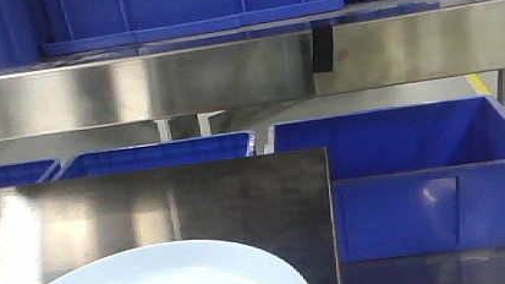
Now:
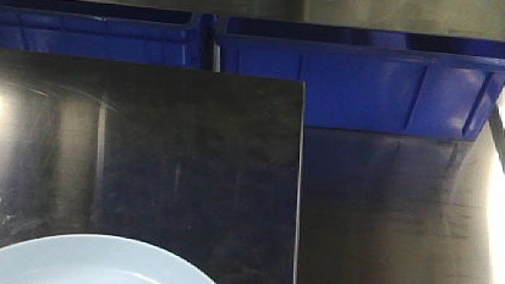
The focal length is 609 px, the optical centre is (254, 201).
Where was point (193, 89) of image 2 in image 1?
[234, 167]
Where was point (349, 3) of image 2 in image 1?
[342, 71]
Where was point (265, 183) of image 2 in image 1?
[302, 205]
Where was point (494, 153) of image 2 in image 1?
out of view
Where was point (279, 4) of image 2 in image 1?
[288, 87]
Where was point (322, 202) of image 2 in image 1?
out of view
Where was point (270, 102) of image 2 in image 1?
[298, 162]
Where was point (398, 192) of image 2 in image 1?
out of view
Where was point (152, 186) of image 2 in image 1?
[208, 224]
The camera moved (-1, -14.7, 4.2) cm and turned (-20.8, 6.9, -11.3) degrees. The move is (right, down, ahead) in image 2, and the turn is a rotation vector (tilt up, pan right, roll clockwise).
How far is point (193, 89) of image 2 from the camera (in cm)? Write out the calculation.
In image 1: (234, 167)
Lens distortion: small
Corrected for the turn = (234, 167) rotated by (20.8, -6.9, 11.3) degrees = (186, -82)
Disparity in y = -82 - 89 = -171 px
Pixels from centre = -82 - 201 = -283 px
Depth = (focal length * move down - pixels from centre * move ahead) / disparity = (609 * (-14.7) - (-283) * 4.2) / (-171) = (-8952.3 - (-1188.6)) / (-171) = -7763.7 / (-171) = 45.4 cm
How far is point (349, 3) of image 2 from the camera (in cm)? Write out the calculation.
In image 1: (342, 71)
Lens distortion: small
Corrected for the turn = (342, 71) rotated by (20.8, -6.9, 11.3) degrees = (327, -170)
Disparity in y = -170 - 3 = -173 px
Pixels from centre = -170 - 201 = -371 px
Depth = (focal length * move down - pixels from centre * move ahead) / disparity = (609 * (-14.7) - (-371) * 4.2) / (-173) = (-8952.3 - (-1558.2)) / (-173) = -7394.1 / (-173) = 42.7 cm
